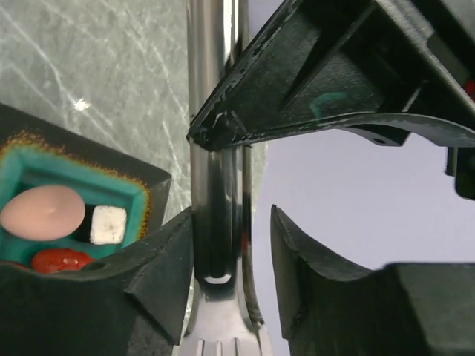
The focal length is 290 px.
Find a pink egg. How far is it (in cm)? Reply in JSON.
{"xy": [45, 213], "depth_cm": 23.7}
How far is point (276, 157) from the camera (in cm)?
71.9
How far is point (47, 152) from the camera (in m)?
0.263
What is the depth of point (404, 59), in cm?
11.5
